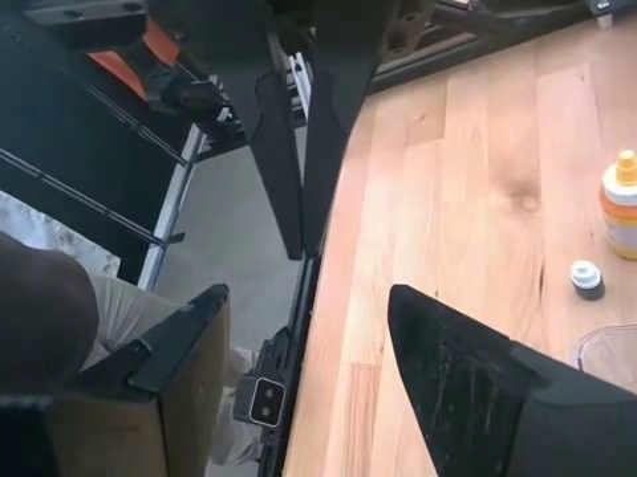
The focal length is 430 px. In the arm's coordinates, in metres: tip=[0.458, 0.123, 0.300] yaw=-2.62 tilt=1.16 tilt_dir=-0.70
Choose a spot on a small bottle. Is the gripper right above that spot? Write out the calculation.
Small bottle: pixel (635, 190)
Spot straight below the gripper: (562, 475)
Error right in the image ~ 0.110 m
Error up in the image ~ 0.132 m
Image right, in the arm's axes = (cos(yaw), sin(yaw)) = (cos(-2.62), sin(-2.62)) = (-0.867, -0.498)
Image up, in the arm's axes = (-sin(yaw), cos(yaw)) = (0.498, -0.867)
Move = error right * image right + error up * image up = 0.110 * (-0.867, -0.498) + 0.132 * (0.498, -0.867) = (-0.030, -0.169) m
Goal = tip + move = (0.458, 0.123) + (-0.030, -0.169) = (0.428, -0.046) m
Distance to move = sqrt((-0.030)**2 + (-0.169)**2) = 0.172 m
Lined up (within 0.02 m)? 0.172 >= 0.02, so no
